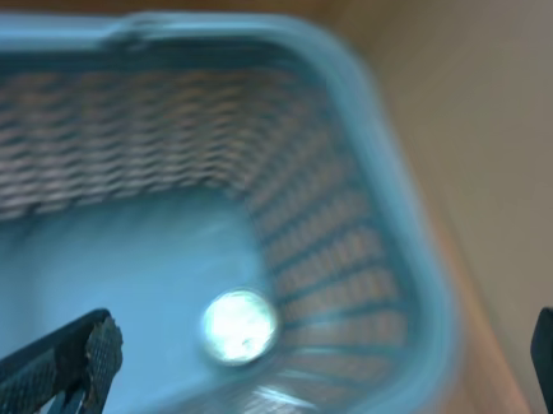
[request] What side-to-side motion aligns the claw with the basket at (161, 166)? Answer in centimeters. Format: JSON Use signs: + is right.
[reply] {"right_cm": -17.3}
[request] Along the approach direction, how far is the basket at (161, 166) past the fingertips? Answer in centimeters. Format: JSON
[reply] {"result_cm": 32.5}
